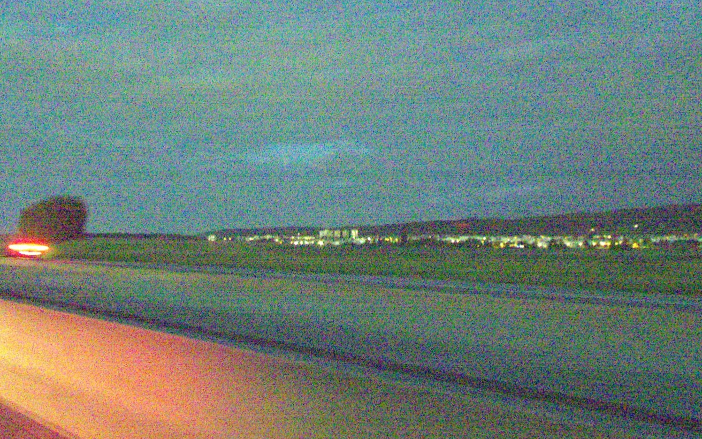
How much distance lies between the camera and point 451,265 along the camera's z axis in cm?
2647

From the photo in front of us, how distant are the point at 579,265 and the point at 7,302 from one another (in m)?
20.5

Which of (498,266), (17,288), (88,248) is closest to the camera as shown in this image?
(17,288)

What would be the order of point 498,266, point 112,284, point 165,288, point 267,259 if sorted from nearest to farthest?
point 165,288 < point 112,284 < point 498,266 < point 267,259

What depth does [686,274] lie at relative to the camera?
21.1 m

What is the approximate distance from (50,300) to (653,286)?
59.3 feet

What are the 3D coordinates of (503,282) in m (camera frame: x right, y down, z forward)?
(5.87, 2.40, 21.45)

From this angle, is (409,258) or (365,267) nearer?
(365,267)

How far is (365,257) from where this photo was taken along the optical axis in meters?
31.6

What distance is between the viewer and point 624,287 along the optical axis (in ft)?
62.5

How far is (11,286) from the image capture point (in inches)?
469

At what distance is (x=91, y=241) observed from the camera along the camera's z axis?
5359 centimetres

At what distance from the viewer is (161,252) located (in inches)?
1516

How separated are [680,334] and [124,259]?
38439 mm

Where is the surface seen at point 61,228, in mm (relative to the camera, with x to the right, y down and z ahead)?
(-30170, 905, 52887)

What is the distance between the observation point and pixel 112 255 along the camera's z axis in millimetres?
40090

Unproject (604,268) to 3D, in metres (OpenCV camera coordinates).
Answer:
(10.34, 1.97, 23.21)

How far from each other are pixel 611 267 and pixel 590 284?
16.4 feet

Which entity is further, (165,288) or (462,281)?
(462,281)

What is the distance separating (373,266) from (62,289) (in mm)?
19083

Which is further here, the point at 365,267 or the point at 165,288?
the point at 365,267

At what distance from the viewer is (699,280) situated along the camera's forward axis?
1917 cm

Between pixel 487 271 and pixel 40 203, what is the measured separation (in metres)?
50.7
